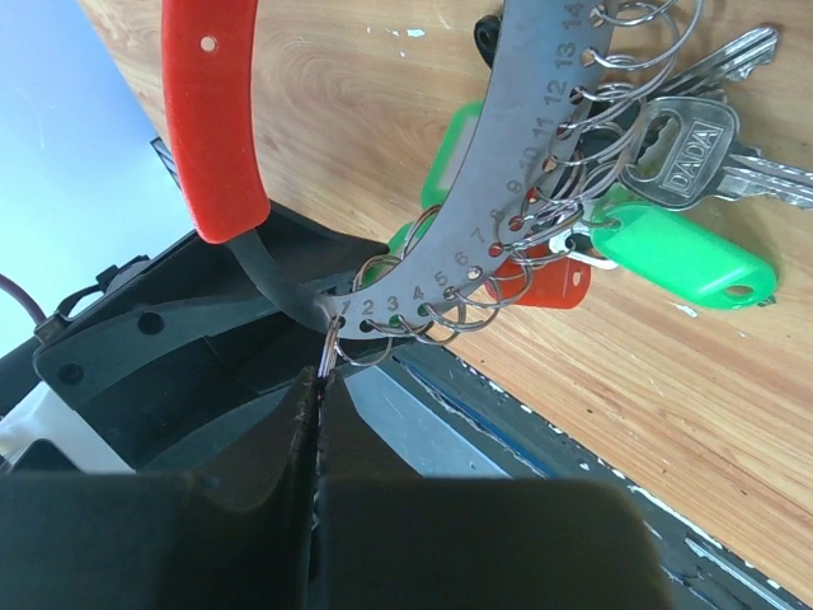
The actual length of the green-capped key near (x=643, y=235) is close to 4.8 centimeters.
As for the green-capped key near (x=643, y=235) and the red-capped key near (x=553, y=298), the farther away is the red-capped key.
